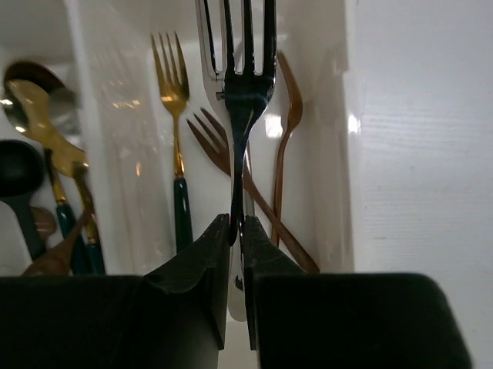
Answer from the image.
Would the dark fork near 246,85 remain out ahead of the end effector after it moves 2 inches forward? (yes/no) No
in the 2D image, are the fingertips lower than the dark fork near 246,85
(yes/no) Yes
